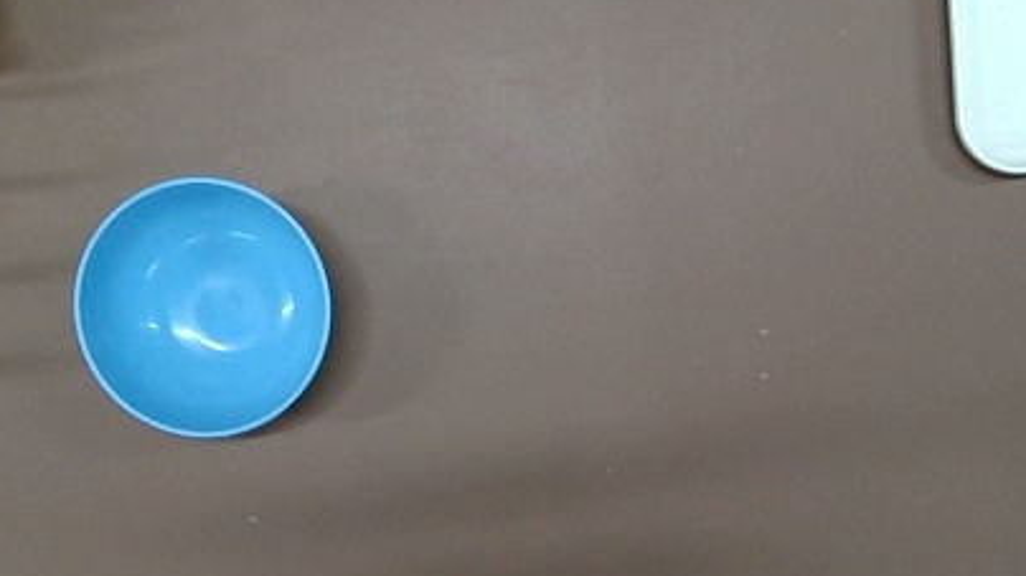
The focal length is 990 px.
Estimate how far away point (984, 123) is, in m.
0.53
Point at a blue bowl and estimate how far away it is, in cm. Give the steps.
Pixel: (201, 288)
Opposite edges: (111, 216), (294, 399)
Apparent span = √((294 - 111)² + (399 - 216)²) = 259 px
Actual span ≈ 13.5 cm
Distance from the camera = focal length · actual span / apparent span = 990 · 13.5 / 259 = 51.6 cm
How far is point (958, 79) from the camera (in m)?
0.53
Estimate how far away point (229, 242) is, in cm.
54.3
